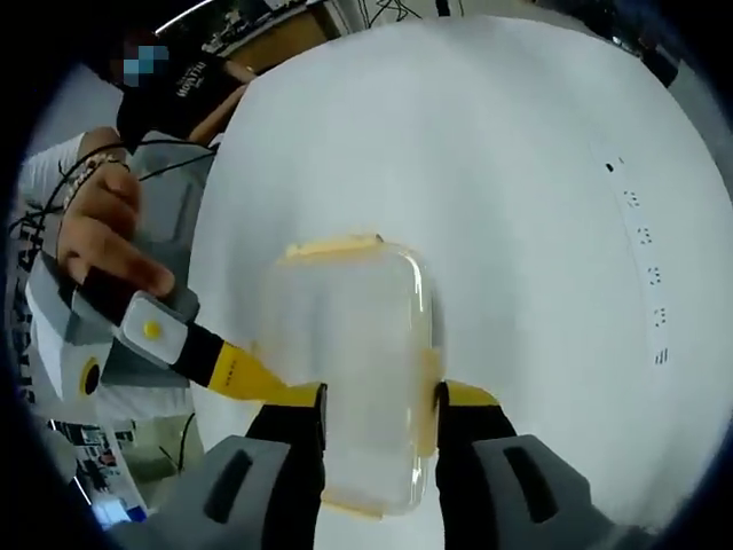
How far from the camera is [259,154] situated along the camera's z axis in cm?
30.1

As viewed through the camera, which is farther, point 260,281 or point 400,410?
point 260,281

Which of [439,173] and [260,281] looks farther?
[260,281]

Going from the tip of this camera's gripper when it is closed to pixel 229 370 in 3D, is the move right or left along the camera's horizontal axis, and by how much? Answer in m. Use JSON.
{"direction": "left", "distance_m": 0.085}

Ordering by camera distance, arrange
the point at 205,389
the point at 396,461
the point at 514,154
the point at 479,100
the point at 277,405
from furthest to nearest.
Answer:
the point at 205,389, the point at 479,100, the point at 514,154, the point at 396,461, the point at 277,405

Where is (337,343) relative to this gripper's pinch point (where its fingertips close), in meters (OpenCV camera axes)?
(-0.043, -0.001, 0.068)

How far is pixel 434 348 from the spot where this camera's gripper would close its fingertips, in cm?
6.3

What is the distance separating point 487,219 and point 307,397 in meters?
0.186

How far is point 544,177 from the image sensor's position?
175 millimetres

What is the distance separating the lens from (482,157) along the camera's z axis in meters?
0.198

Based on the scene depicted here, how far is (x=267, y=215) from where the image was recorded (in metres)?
0.263

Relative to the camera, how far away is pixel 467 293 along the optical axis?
0.592ft

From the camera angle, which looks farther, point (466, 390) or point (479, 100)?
point (479, 100)

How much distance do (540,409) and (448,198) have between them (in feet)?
0.652

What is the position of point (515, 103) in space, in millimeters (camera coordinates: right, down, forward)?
(169, -211, 197)

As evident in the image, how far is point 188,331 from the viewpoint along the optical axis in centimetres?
9.0

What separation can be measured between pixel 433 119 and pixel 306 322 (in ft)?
0.824

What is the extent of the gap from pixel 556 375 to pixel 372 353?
0.503ft

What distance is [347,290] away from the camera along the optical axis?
202 mm

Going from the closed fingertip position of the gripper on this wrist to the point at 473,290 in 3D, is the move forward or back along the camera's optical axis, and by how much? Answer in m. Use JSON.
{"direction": "forward", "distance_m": 0.052}

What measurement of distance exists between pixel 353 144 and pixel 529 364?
28.0 cm

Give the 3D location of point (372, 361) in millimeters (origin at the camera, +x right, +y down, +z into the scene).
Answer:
(-2, 64, 180)

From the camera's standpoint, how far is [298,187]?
25.6cm

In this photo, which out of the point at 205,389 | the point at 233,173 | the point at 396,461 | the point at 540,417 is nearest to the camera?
the point at 540,417

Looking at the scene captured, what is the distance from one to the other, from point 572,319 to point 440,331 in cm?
11.5

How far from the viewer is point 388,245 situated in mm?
203

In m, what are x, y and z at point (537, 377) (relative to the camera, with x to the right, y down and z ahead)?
(0.128, 0.078, 0.149)
